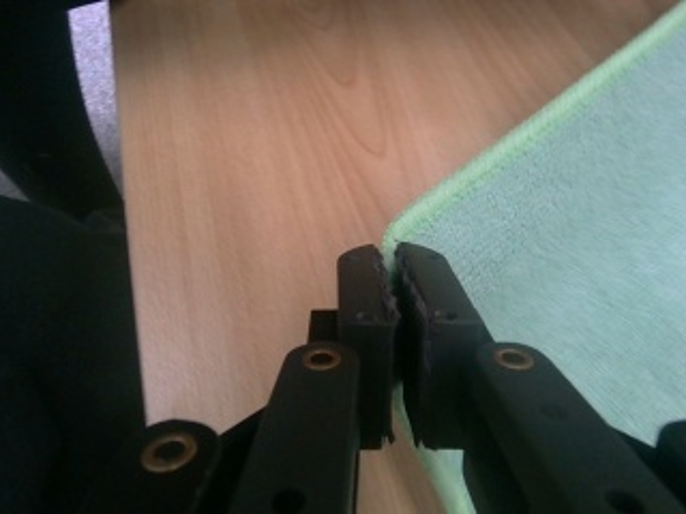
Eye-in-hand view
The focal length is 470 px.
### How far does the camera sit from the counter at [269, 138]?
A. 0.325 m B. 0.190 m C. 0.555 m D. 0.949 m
B.

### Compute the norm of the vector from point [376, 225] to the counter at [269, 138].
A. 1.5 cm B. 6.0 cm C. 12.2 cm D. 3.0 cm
B.

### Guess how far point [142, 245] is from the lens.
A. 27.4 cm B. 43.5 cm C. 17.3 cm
C.

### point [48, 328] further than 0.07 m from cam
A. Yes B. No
A.

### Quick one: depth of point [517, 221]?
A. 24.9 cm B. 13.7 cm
B.

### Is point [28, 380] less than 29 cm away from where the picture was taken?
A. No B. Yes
B.

